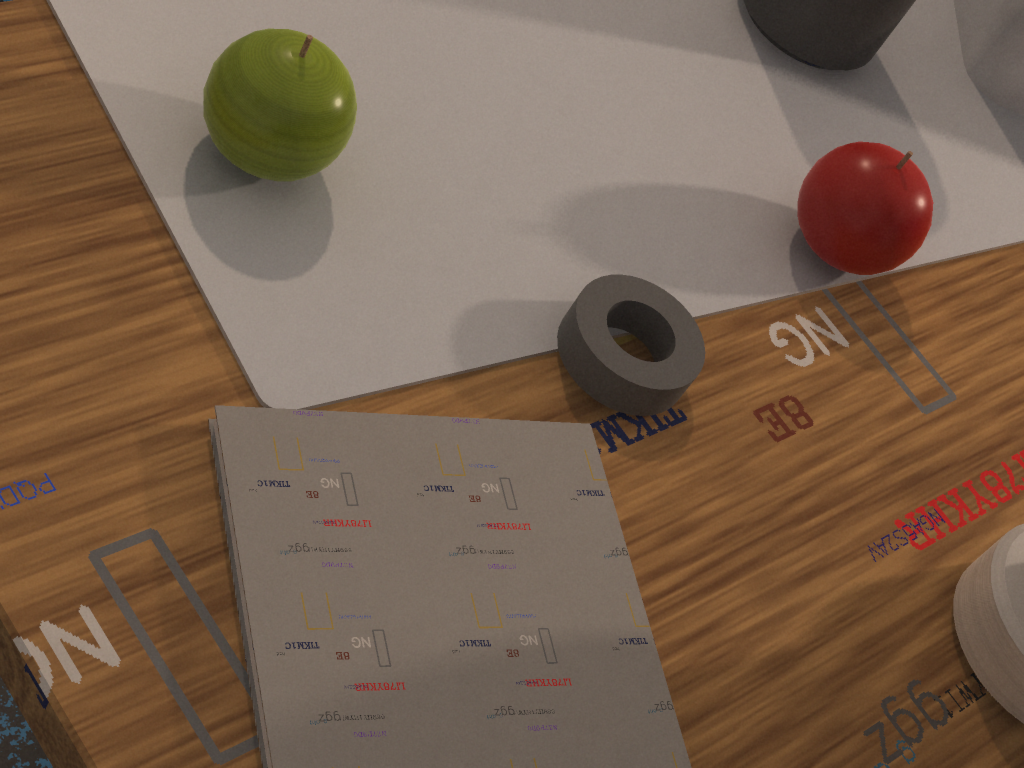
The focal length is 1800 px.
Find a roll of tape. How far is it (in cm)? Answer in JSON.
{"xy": [619, 368], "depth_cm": 73.2}
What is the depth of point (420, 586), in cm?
64.4
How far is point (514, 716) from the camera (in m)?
0.627
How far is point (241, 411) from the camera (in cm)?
65.8
